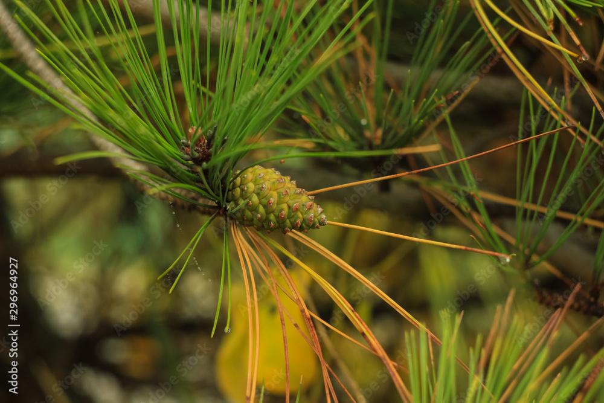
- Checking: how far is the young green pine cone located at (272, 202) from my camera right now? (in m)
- 0.198m
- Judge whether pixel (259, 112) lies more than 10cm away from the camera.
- yes
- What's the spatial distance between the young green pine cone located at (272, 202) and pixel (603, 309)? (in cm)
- 21.9cm
